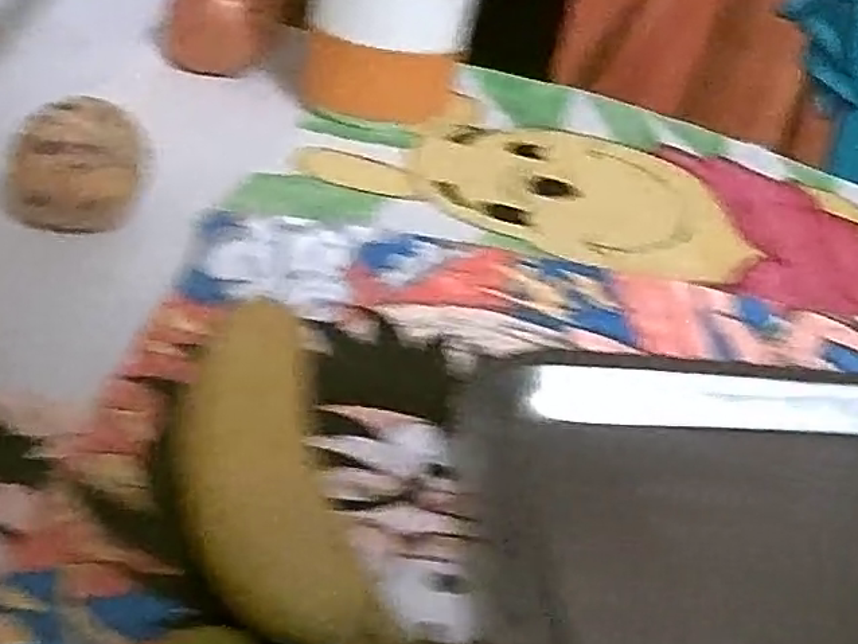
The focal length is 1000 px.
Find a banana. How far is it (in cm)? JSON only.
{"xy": [279, 561], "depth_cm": 21.0}
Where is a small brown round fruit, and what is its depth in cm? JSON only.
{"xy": [218, 32], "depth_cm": 48.4}
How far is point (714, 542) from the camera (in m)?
0.283
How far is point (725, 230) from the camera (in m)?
0.477
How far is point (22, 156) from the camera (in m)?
0.323
